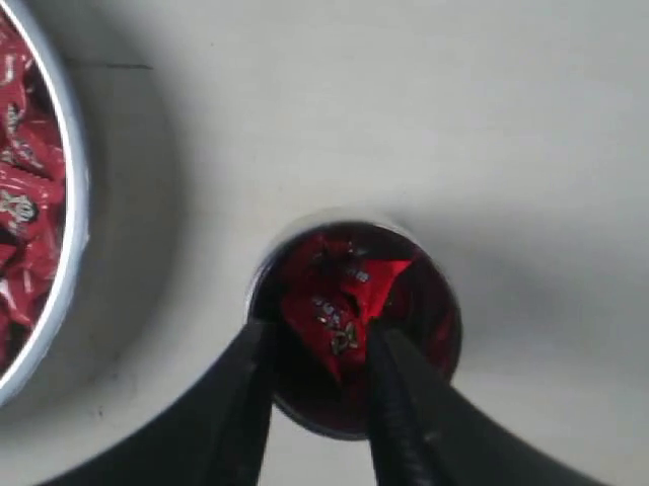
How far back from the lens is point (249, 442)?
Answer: Approximately 8.6 centimetres
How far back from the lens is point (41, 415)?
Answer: Approximately 23.1 centimetres
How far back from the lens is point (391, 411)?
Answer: Approximately 8.8 centimetres
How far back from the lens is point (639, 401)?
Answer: Approximately 23.0 centimetres
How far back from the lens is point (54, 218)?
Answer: Approximately 20.4 centimetres
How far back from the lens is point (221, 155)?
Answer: Approximately 22.6 centimetres
